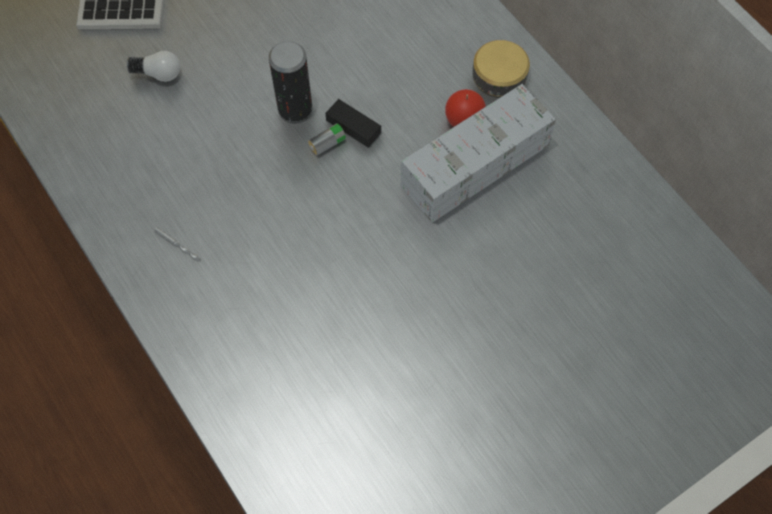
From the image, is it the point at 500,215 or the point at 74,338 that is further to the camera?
the point at 74,338

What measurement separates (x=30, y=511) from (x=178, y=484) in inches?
12.52

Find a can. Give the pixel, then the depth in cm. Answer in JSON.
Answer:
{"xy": [500, 67], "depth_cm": 150.4}

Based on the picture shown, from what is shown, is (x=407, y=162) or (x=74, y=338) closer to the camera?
(x=407, y=162)

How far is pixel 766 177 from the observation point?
1.538 meters

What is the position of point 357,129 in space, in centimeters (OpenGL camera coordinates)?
(-4.2, 18.8, -147.3)

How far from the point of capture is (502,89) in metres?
1.502

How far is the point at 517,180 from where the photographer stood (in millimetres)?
1461

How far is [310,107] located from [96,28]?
1.241 ft

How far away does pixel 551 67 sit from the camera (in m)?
1.546

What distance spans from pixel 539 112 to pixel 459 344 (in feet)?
1.156

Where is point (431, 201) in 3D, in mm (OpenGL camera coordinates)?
(63, 76, -1382)

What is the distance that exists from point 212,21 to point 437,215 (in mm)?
497

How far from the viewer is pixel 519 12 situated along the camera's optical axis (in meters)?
1.923

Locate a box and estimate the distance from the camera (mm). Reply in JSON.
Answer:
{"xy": [476, 152], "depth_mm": 1397}

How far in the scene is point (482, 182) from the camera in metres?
1.432

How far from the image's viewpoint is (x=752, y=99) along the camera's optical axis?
1.469m

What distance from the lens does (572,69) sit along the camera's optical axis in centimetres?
186.6
